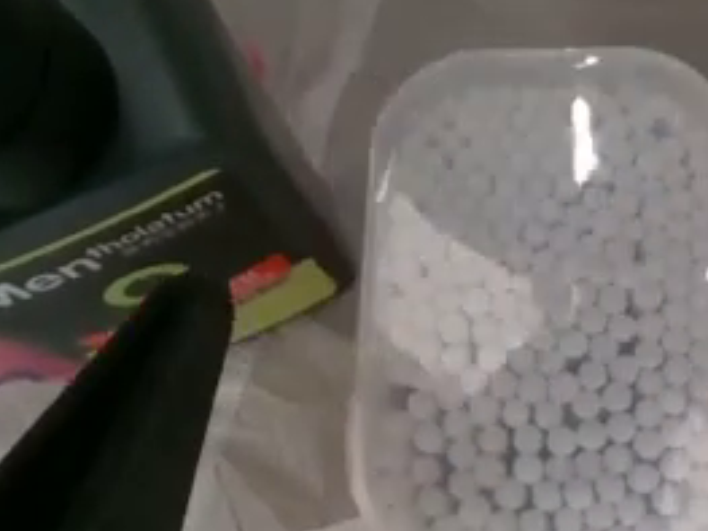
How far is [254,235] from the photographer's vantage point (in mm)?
158

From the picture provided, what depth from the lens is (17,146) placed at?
117mm

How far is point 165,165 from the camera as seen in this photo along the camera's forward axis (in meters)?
0.13

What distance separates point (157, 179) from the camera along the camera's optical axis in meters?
0.13

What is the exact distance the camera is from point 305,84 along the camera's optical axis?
0.24 metres

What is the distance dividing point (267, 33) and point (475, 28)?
0.184 feet

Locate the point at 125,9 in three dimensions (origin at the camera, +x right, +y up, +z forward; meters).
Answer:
(-0.031, 0.036, 0.134)

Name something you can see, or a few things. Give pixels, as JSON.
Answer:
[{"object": "swab box", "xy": [555, 386]}]

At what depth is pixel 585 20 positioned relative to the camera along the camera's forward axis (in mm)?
226

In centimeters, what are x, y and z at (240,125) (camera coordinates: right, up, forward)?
(-1.6, 2.1, 13.7)

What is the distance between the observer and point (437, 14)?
0.24 metres

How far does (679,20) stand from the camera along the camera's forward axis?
0.720 feet
